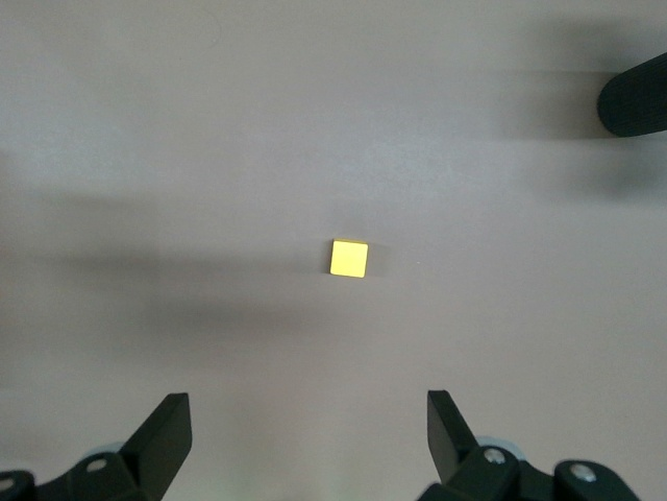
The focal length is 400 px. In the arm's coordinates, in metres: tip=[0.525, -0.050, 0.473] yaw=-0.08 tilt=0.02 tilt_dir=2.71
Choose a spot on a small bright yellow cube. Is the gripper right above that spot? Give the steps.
Small bright yellow cube: pixel (350, 253)
Spot straight below the gripper: (333, 260)
Gap right in the image ≈ 0.026 m
Gap up in the image ≈ 0.011 m
Image right, in the arm's axes = (cos(yaw), sin(yaw)) = (cos(-0.08), sin(-0.08)) = (0.997, -0.080)
Image up, in the arm's axes = (-sin(yaw), cos(yaw)) = (0.080, 0.997)
Move = gap right × image right + gap up × image up = 0.026 × (0.997, -0.080) + 0.011 × (0.080, 0.997) = (0.027, 0.009) m
Target = tip + move = (0.525, -0.050) + (0.027, 0.009) = (0.552, -0.041) m
Distance to move = √(0.027² + 0.009²) = 0.028 m
Lined up (within 0.02 m)? 0.028 ≥ 0.02, so no
